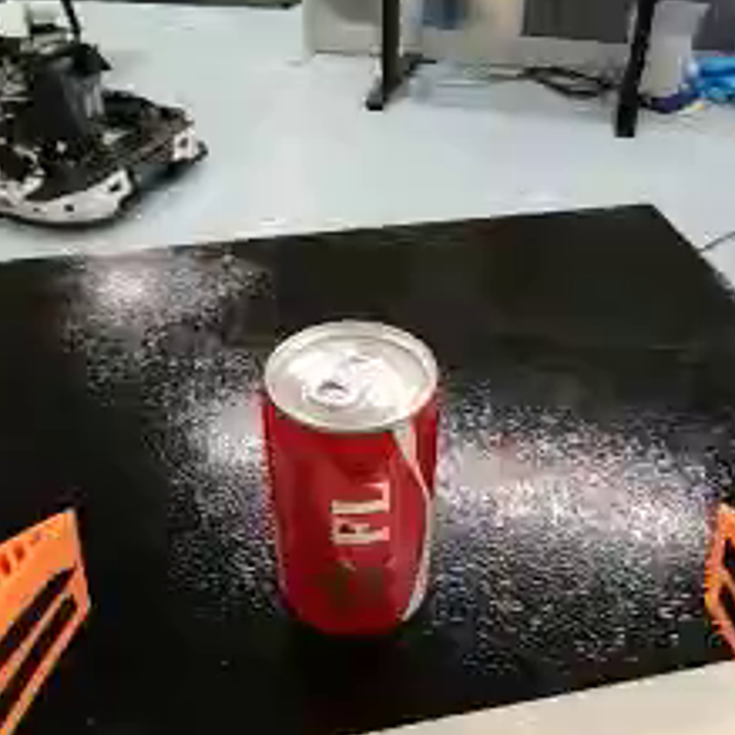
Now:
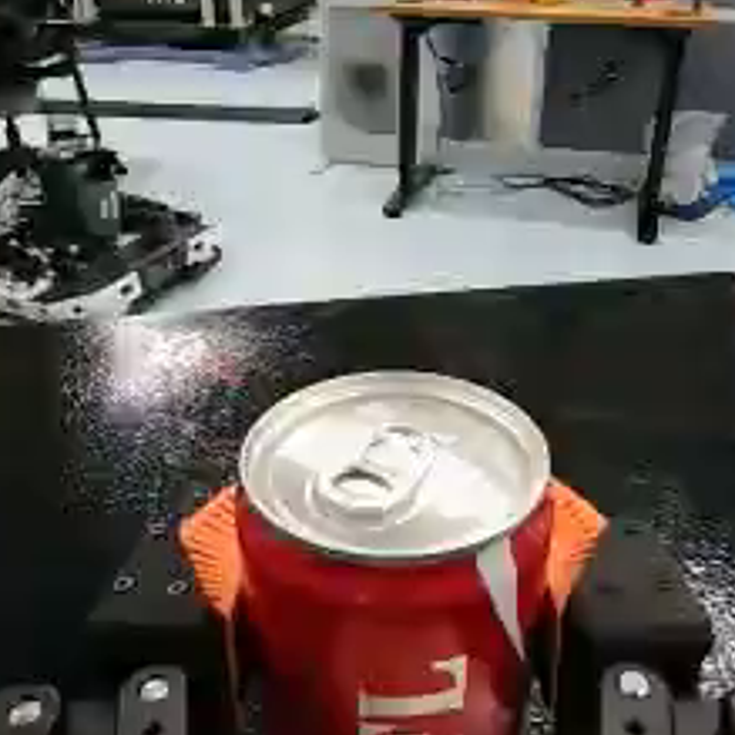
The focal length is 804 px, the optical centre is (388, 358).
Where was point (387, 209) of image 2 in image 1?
[369, 103]
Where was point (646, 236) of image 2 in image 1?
[624, 131]
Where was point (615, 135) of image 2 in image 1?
[599, 24]
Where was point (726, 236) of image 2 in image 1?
[704, 129]
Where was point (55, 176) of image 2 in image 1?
[38, 73]
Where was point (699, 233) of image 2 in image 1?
[678, 126]
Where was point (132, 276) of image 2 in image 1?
[120, 175]
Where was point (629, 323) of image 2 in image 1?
[554, 250]
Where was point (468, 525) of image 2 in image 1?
[389, 412]
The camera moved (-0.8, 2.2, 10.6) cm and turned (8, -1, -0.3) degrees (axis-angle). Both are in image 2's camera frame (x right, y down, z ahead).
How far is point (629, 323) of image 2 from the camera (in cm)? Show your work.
Same point in image 1: (554, 250)
Lens distortion: small
Without the rotation = (554, 250) rotated by (-8, 1, 0.3) degrees = (567, 364)
Shift in x = 567 - 629 = -62 px
Pixels from centre = 567 - 388 = 179 px
Depth = (focal length * move right - pixels from centre * move ahead) / shift = (804 * (-0.8) - 179 * 10.6) / (-62) = (-643.2 - 1897.4) / (-62) = -2540.6 / (-62) = 41.0 cm
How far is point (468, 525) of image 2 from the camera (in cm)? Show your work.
Same point in image 1: (389, 412)
Lens distortion: small
Without the rotation = (389, 412) rotated by (-8, 1, 0.3) degrees = (403, 527)
Shift in x = 403 - 468 = -65 px
Pixels from centre = 403 - 388 = 15 px
Depth = (focal length * move right - pixels from centre * move ahead) / shift = (804 * (-0.8) - 15 * 10.6) / (-65) = (-643.2 - 159) / (-65) = -802.2 / (-65) = 12.3 cm
